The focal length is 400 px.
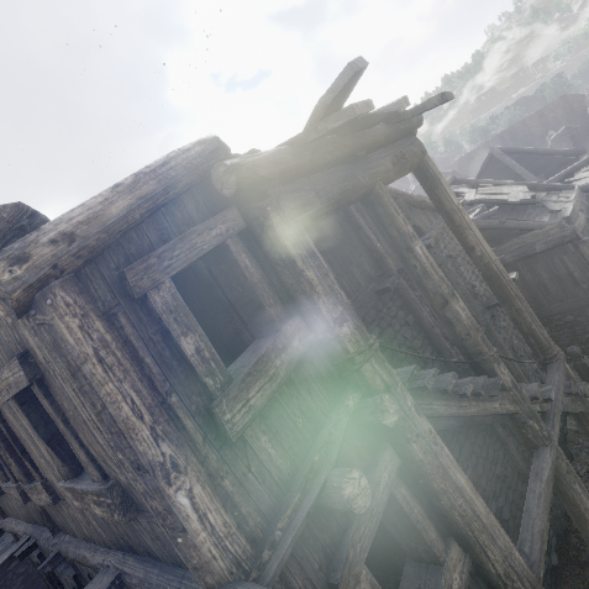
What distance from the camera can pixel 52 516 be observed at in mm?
5710

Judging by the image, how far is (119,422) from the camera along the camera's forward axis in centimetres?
262

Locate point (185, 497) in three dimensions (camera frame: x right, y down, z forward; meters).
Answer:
(-0.71, 1.32, 2.68)

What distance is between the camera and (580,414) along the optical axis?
7.77 metres

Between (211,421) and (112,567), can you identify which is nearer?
(211,421)

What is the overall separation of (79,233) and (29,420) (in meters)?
1.94

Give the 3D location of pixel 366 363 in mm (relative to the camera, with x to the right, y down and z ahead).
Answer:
(737, 696, 4076)

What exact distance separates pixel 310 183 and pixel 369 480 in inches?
124

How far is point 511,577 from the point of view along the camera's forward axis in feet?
14.0

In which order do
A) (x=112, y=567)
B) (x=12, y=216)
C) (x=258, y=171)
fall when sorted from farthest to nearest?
(x=112, y=567) → (x=258, y=171) → (x=12, y=216)

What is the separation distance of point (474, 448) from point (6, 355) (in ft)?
28.5

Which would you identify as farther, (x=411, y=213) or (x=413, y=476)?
(x=411, y=213)

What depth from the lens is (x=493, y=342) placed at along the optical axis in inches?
433

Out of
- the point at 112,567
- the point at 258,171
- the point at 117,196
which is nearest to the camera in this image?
the point at 117,196

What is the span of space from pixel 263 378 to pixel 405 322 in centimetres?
605

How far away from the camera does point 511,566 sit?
4.30m

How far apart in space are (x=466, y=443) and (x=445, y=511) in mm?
4864

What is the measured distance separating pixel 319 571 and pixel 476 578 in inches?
88.2

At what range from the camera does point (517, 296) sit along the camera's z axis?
7502mm

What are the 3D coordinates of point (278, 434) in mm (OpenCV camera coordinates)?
(-132, 1165, 3404)

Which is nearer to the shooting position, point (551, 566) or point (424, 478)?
point (424, 478)

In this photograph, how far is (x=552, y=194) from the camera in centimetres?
1682

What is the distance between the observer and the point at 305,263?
399 cm
